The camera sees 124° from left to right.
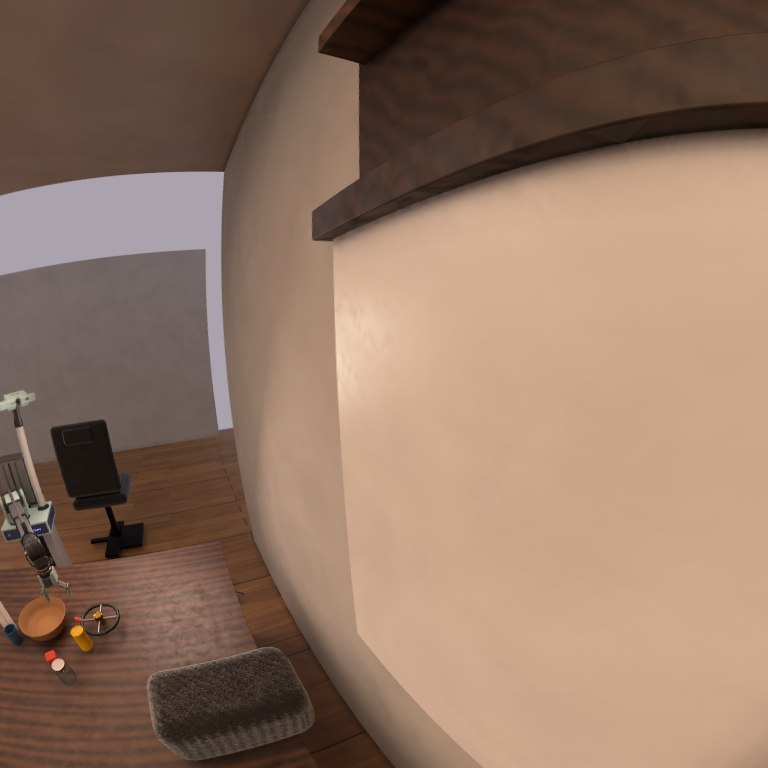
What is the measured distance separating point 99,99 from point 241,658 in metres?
2.28

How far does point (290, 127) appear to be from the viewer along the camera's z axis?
850mm

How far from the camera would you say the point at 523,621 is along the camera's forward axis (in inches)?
8.57

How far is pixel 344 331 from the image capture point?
0.41 meters

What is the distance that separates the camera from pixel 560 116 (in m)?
0.13

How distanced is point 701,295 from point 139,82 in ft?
6.33

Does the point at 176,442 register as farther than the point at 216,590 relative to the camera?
Yes

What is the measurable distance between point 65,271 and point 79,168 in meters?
3.50

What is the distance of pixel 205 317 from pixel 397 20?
5470mm

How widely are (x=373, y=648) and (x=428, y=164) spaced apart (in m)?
0.67

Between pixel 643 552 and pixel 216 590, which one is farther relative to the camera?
pixel 216 590

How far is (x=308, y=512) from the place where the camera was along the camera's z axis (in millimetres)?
1075

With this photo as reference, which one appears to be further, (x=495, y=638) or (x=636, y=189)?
(x=495, y=638)

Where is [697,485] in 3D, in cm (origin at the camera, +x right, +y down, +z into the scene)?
(15.0, 4.8, 11.8)

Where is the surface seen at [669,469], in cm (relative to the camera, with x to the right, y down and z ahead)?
(14.0, 4.2, 13.1)

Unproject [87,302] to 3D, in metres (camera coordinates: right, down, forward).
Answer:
(-4.398, -1.209, 3.876)

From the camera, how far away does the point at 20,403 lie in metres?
1.23

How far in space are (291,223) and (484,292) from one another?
82.7 cm

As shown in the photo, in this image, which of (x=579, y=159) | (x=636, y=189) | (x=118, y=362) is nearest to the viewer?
(x=636, y=189)

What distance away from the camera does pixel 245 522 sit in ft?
9.83

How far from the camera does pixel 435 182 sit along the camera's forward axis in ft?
0.72

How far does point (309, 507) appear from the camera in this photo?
41.52 inches

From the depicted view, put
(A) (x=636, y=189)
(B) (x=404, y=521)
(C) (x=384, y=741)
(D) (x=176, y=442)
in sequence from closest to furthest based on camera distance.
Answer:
(A) (x=636, y=189) < (B) (x=404, y=521) < (C) (x=384, y=741) < (D) (x=176, y=442)
